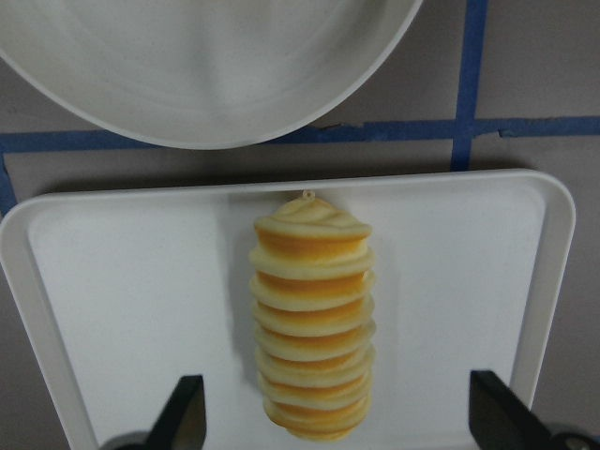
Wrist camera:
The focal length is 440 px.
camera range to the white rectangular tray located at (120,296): 25.4 cm
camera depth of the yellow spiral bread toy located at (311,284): 20.8 cm
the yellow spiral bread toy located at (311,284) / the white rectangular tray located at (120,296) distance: 12.1 cm
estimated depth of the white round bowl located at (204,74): 20.3 cm
